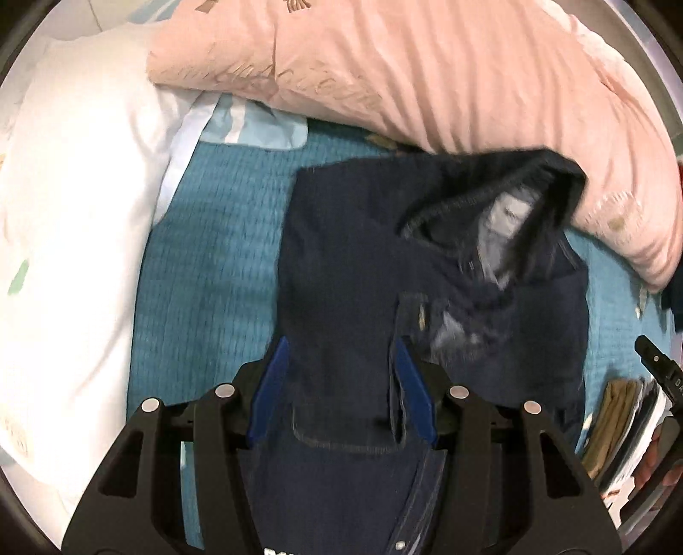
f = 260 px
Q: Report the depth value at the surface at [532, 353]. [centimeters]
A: 25.4
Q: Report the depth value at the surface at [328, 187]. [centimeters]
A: 24.1
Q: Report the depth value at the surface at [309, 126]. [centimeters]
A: 25.5
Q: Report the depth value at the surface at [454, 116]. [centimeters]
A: 17.8
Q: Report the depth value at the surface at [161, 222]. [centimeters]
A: 21.7
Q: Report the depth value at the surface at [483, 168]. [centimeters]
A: 20.6
